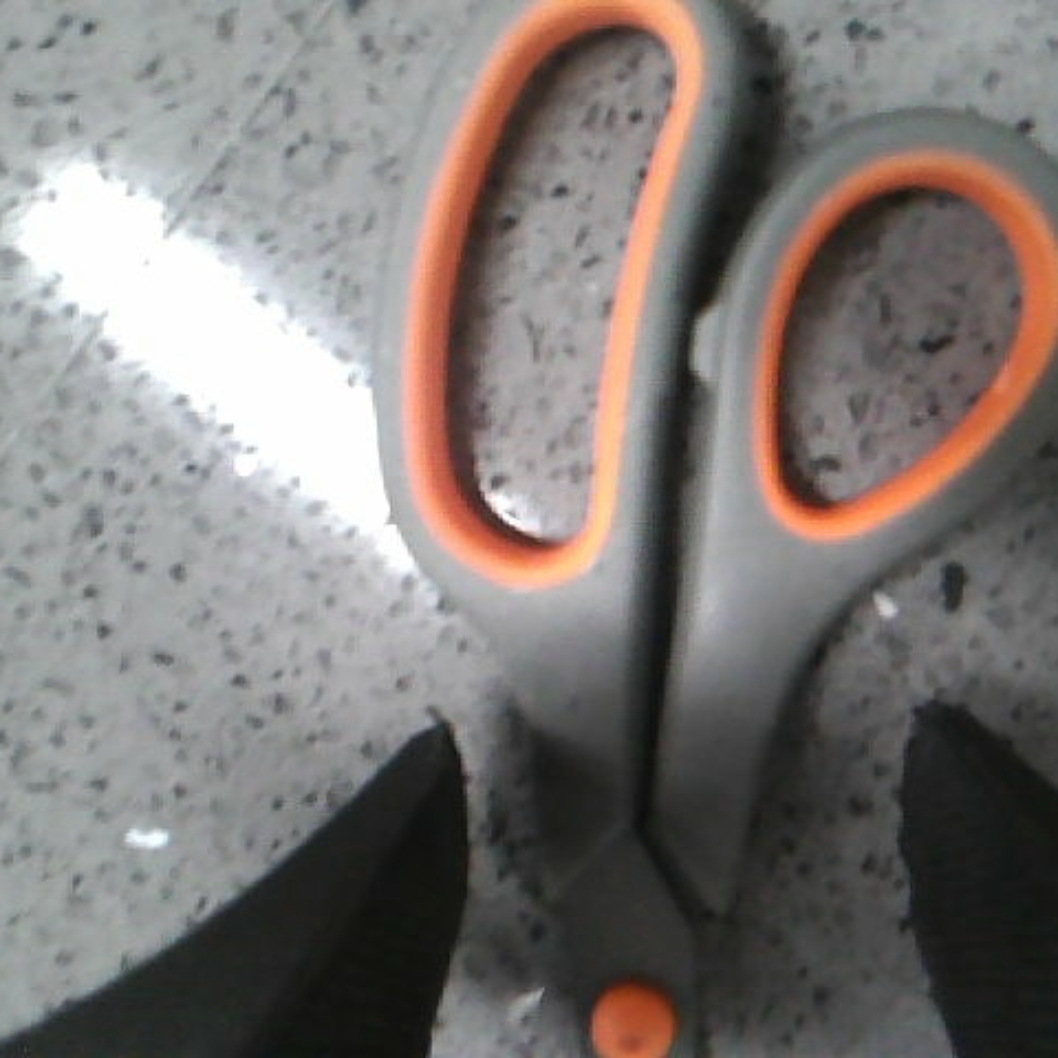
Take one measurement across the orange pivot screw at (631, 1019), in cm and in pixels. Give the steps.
Real size ≈ 1.0 cm
Edges: (591, 1019), (677, 1019)
Size in pixels = 677 - 591 = 86 px
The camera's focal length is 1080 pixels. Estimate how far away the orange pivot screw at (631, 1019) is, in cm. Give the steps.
Distance = focal length * real size / size in pixels = 1080 * 1.0 / 86 = 12.6 cm
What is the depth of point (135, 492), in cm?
13.0
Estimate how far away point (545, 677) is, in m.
0.12
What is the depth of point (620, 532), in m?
0.12
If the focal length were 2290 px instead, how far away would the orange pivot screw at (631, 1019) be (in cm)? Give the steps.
Distance = focal length * real size / size in pixels = 2290 * 1.0 / 86 = 26.6 cm
